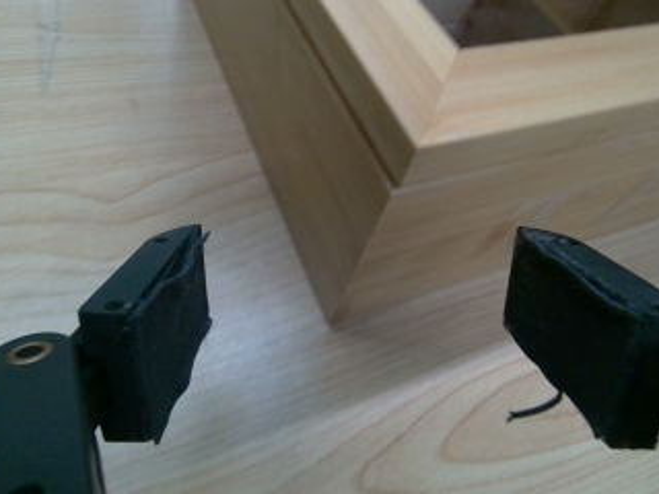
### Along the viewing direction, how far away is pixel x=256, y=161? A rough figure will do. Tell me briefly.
I'd estimate 0.19 m.

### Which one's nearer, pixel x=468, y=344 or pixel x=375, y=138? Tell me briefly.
Pixel x=375, y=138 sits closer.

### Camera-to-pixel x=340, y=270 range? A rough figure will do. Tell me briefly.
Close to 0.14 m.

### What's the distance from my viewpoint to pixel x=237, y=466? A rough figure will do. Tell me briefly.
Pixel x=237, y=466 sits about 0.13 m away.

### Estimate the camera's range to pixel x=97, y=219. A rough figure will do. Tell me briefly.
I'd estimate 0.16 m.

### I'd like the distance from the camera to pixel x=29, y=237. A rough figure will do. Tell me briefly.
It's about 0.15 m away.

